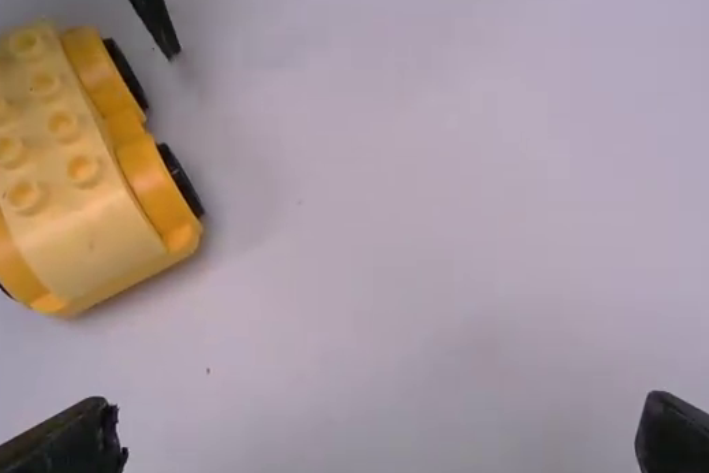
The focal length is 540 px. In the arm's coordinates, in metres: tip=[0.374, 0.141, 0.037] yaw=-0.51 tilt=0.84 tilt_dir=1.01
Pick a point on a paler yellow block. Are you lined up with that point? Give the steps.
Paler yellow block: pixel (94, 208)
Spot straight below the gripper: (367, 434)
Gap right in the image ≈ -0.076 m
Gap up in the image ≈ 0.057 m
Image right, in the arm's axes = (cos(yaw), sin(yaw)) = (cos(-0.51), sin(-0.51)) = (0.873, -0.488)
Image up, in the arm's axes = (-sin(yaw), cos(yaw)) = (0.488, 0.873)
Move = gap right × image right + gap up × image up = -0.076 × (0.873, -0.488) + 0.057 × (0.488, 0.873) = (-0.039, 0.087) m
Target = tip + move = (0.374, 0.141) + (-0.039, 0.087) = (0.335, 0.228) m
Length of the move = √((-0.039)² + 0.087²) = 0.095 m
Lined up (within 0.02 m)? 0.095 ≥ 0.02, so no
